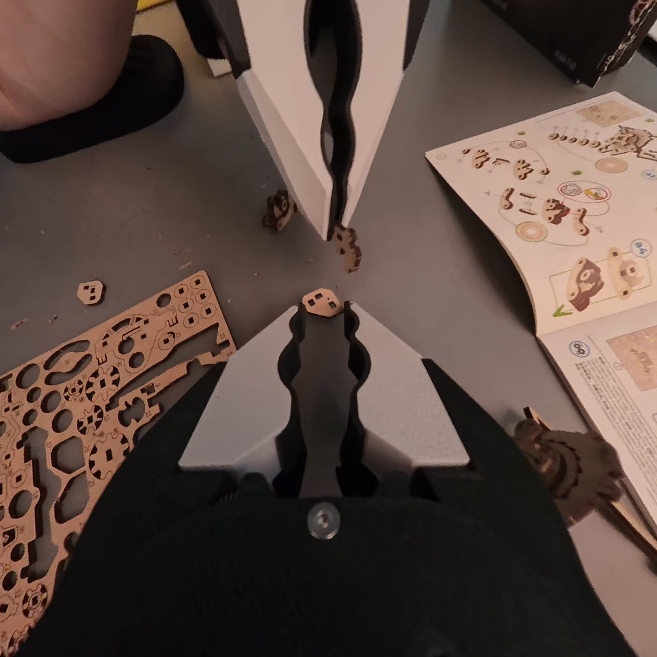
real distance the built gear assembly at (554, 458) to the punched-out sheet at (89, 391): 0.230m
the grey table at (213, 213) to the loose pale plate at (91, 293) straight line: 0.101m
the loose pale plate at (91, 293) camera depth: 0.191m
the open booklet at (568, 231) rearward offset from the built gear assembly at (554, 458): 0.055m
